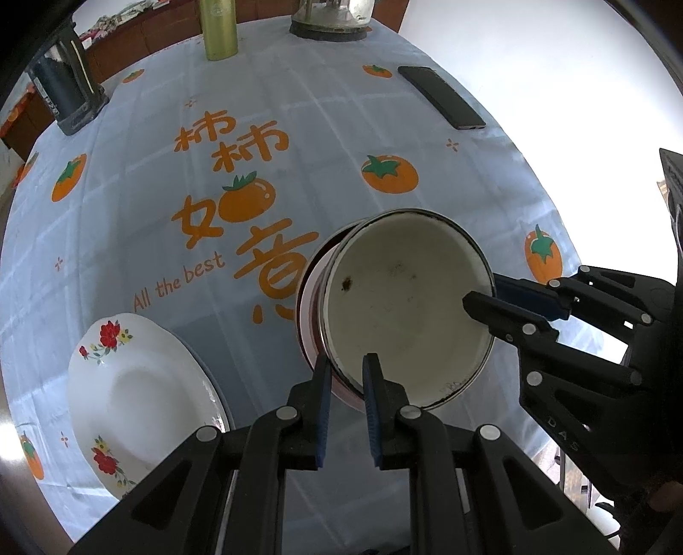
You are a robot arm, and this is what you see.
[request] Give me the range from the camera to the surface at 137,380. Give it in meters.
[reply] 0.160
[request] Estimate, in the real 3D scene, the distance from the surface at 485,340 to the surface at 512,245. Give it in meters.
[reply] 0.187
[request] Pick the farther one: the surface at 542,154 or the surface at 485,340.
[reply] surface at 542,154
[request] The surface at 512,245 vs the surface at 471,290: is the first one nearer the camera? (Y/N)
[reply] N
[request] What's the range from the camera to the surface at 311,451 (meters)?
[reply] 0.067
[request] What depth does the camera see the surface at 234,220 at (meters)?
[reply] 0.218
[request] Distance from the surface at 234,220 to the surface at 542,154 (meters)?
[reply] 0.566
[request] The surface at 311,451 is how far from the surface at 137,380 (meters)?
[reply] 0.189
